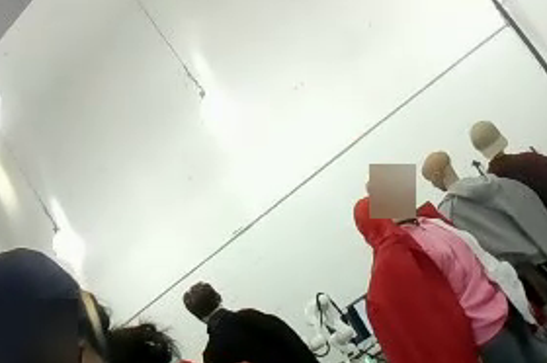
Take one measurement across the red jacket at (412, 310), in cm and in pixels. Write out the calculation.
True span ≈ 29.4 cm
Edge pixels: (374, 328), (452, 292)
Span in pixels = sqrt((452 - 374)^2 + (328 - 292)^2) = 86 px
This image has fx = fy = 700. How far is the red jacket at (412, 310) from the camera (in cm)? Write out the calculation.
Distance from the camera = focal length * true span / span in pixels = 700 * 29.4 / 86 = 239.3 cm
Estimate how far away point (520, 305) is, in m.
2.362
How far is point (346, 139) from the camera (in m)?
5.568
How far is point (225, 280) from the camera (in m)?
6.114
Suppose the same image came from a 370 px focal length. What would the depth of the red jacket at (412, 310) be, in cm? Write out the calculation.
Distance from the camera = focal length * true span / span in pixels = 370 * 29.4 / 86 = 126.5 cm
